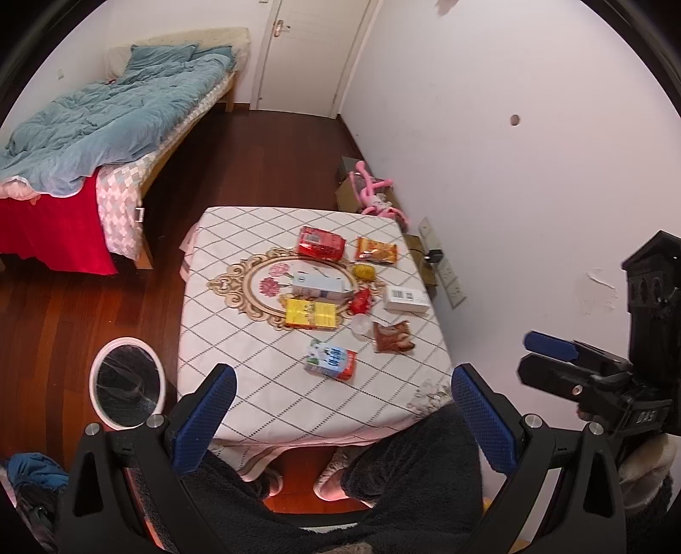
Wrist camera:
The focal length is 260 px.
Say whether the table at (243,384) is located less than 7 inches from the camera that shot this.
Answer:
no
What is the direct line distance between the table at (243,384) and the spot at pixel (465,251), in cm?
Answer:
approximately 88.6 centimetres
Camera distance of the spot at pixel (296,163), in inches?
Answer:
approximately 65.2 inches
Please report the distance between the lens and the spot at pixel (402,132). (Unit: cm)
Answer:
approximately 131.1 centimetres
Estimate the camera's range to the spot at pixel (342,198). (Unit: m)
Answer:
approximately 1.358 metres
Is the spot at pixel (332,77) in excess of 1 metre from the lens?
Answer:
yes
